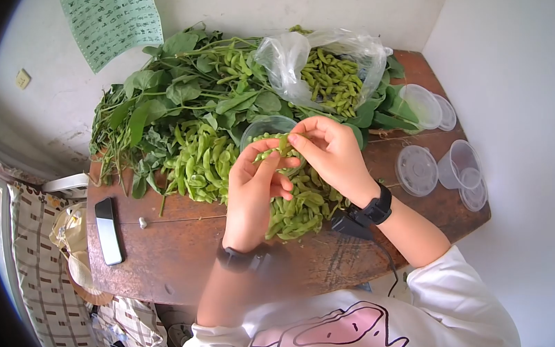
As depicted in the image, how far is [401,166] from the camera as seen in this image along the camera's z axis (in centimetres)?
40.2

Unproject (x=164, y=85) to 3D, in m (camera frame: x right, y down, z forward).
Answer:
(-0.244, -0.178, 0.375)

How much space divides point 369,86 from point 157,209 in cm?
53.1

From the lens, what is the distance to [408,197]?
0.396 m

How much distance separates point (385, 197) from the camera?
0.257 meters

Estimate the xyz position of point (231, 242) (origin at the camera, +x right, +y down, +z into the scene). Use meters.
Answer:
(-0.059, 0.087, 0.254)

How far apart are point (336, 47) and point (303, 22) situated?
4.40 inches

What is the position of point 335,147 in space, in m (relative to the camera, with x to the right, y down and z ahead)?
(0.072, -0.033, 0.255)

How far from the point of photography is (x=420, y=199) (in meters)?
0.390

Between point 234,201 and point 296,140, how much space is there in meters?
0.114

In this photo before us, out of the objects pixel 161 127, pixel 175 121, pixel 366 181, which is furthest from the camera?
pixel 175 121

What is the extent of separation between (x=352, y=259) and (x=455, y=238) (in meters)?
0.269

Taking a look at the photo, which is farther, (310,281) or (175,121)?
(175,121)

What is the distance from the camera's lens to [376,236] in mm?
286

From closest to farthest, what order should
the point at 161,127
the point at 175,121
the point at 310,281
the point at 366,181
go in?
the point at 366,181 → the point at 310,281 → the point at 161,127 → the point at 175,121

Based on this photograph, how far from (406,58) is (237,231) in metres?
0.692

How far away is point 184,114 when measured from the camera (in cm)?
44.7

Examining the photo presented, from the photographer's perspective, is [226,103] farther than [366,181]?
Yes

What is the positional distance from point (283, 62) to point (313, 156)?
0.180m

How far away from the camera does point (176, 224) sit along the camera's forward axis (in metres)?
0.398

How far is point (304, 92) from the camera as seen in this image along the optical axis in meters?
0.361

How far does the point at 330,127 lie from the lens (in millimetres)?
265
